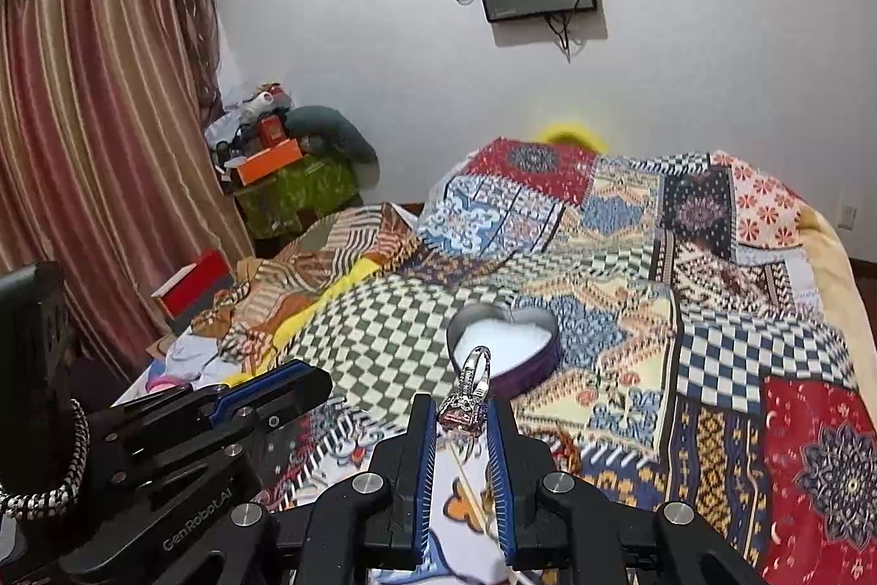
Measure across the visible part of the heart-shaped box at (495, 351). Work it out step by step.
True size ≈ 10.4 cm
Opposite edges: (446, 347), (561, 357)
Size in the image = √((561 − 446)² + (357 − 347)²) = 115 px
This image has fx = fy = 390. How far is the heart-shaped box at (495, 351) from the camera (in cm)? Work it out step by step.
Distance = focal length × true size ÷ size in the image = 390 × 10.4 ÷ 115 = 35.3 cm
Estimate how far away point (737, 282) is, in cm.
41.6
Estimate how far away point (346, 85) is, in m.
1.56
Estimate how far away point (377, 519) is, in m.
0.07
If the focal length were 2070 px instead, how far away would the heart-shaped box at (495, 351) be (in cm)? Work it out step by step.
Distance = focal length × true size ÷ size in the image = 2070 × 10.4 ÷ 115 = 187.2 cm
